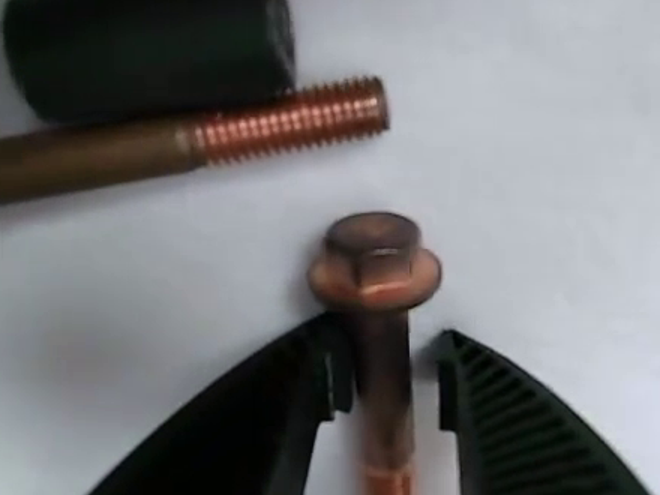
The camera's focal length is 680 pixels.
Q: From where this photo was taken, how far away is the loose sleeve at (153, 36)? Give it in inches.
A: 3.6 inches
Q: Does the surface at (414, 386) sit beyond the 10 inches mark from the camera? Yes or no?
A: no
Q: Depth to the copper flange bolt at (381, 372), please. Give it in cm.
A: 11.9 centimeters
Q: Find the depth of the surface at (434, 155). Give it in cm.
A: 10.3 centimeters
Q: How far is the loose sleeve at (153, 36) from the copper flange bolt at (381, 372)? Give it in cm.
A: 6.5 centimeters
